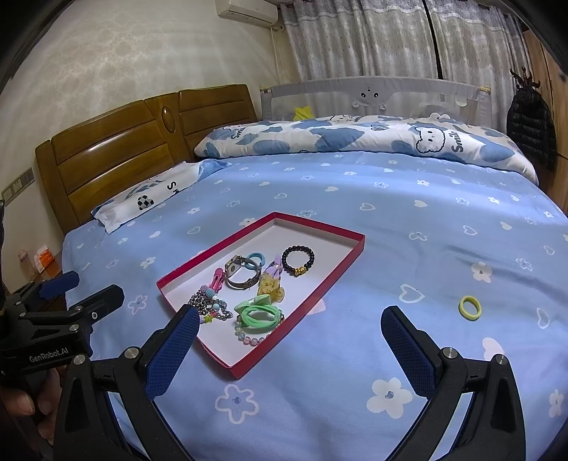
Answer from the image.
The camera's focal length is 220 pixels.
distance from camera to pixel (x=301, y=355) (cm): 21.1
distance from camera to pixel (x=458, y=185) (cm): 52.2
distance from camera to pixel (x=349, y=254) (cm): 31.4
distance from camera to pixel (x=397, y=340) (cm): 8.6
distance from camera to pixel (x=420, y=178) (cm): 59.1
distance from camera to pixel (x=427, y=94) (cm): 102.6
